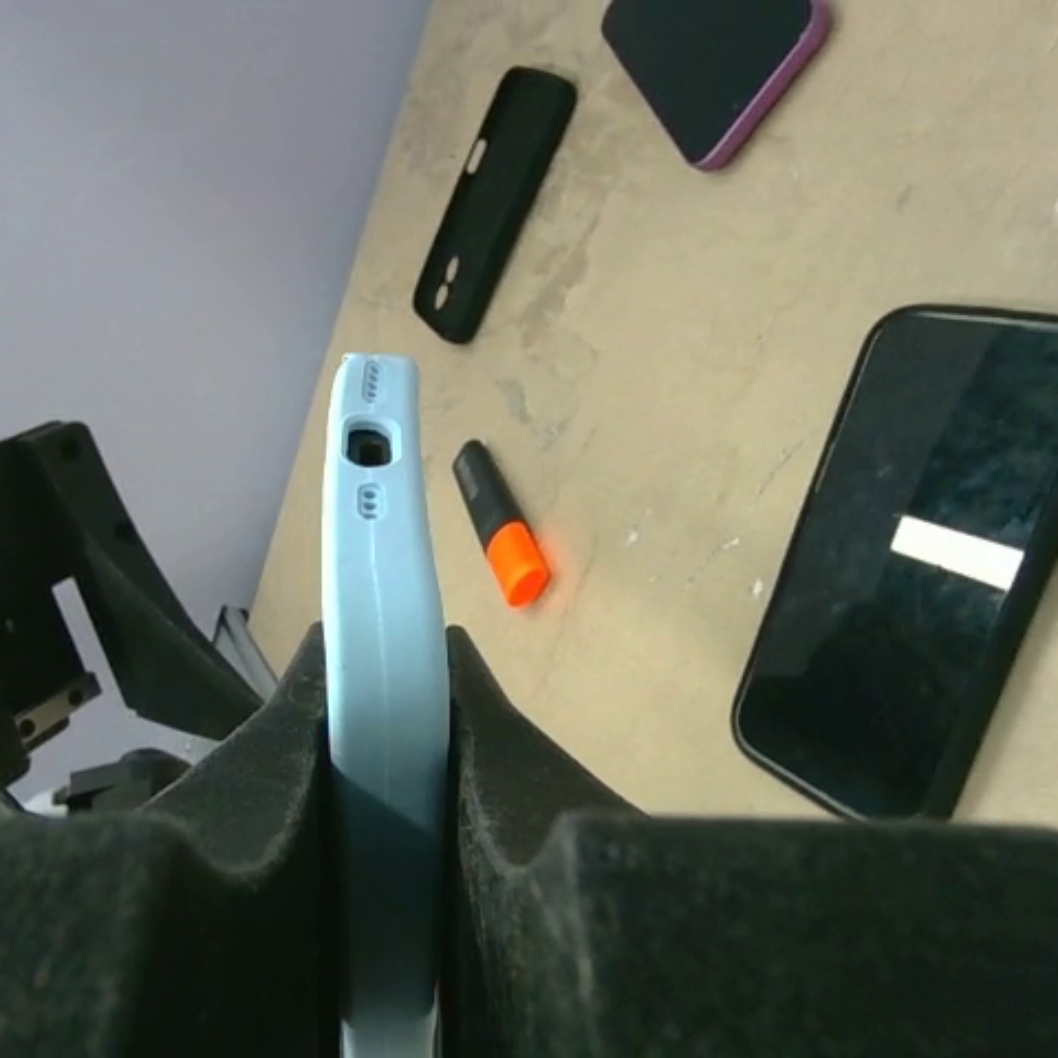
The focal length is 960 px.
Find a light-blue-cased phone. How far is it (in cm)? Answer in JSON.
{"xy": [382, 611], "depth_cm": 9.5}
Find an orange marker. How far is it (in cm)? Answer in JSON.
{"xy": [505, 538], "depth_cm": 45.2}
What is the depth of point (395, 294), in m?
0.65
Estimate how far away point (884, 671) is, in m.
0.28
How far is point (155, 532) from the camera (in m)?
0.78
